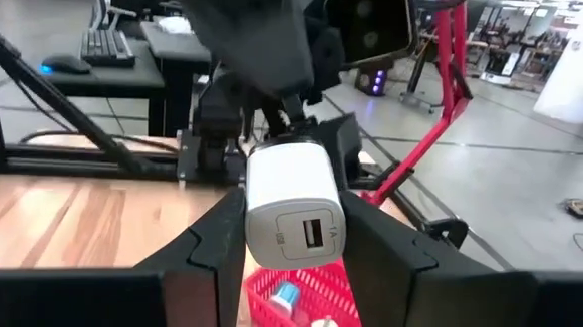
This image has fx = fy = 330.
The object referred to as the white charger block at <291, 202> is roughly 4 cm long.
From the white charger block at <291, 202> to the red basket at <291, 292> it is 33 cm.
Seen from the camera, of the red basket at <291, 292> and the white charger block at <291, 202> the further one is the red basket.
